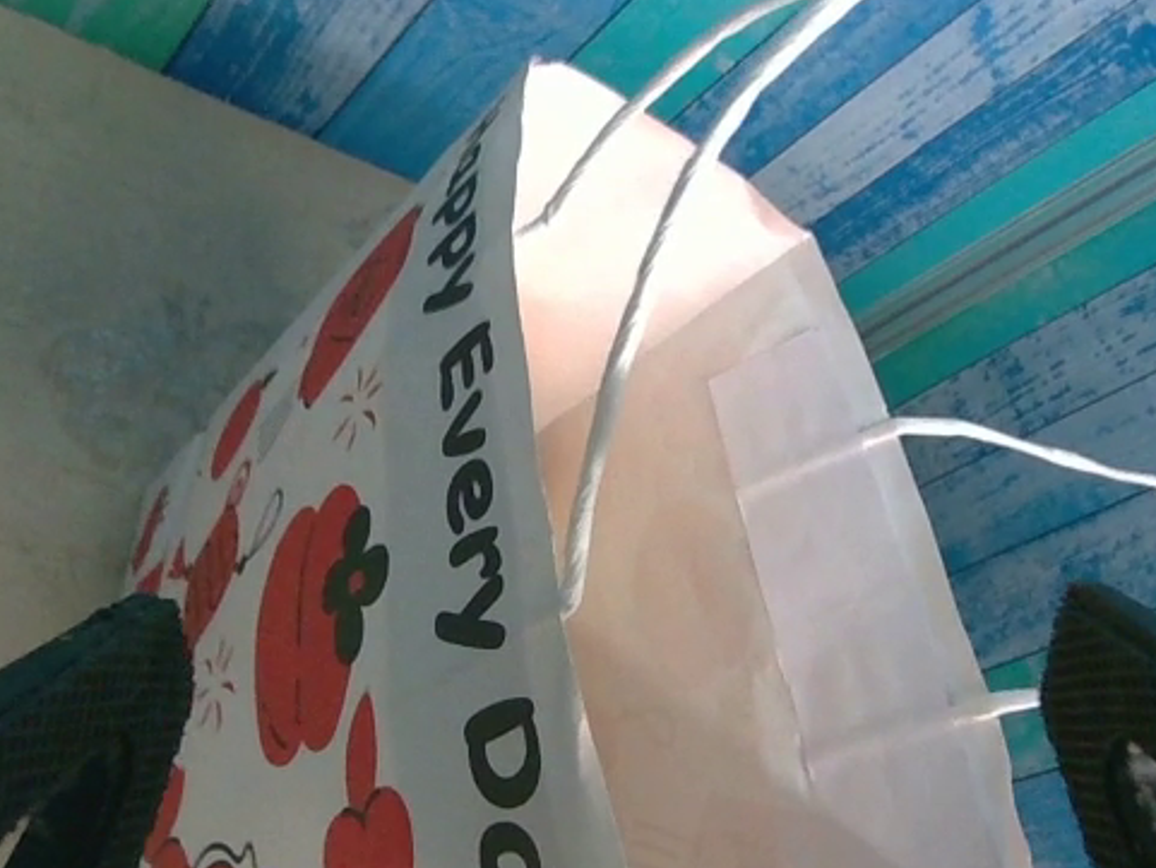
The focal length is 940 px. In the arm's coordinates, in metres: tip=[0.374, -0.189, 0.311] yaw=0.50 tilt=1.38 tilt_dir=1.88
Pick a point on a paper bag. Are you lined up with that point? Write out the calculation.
Paper bag: pixel (390, 734)
Going straight down, the gripper lands: below the picture
Gap right in the picture ≈ 0.025 m
Gap up in the picture ≈ 0.024 m
Picture right, in the arm's axes = (cos(yaw), sin(yaw)) = (cos(0.50), sin(0.50)) = (0.878, 0.479)
Picture up, in the arm's axes = (-sin(yaw), cos(yaw)) = (-0.479, 0.878)
Move = gap right × picture right + gap up × picture up = 0.025 × (0.878, 0.479) + 0.024 × (-0.479, 0.878) = (0.010, 0.033) m
New position = tip + move = (0.374, -0.189) + (0.010, 0.033) = (0.384, -0.156) m
Distance to move = √(0.010² + 0.033²) = 0.034 m
Lined up (within 0.02 m)? 0.034 ≥ 0.02, so no
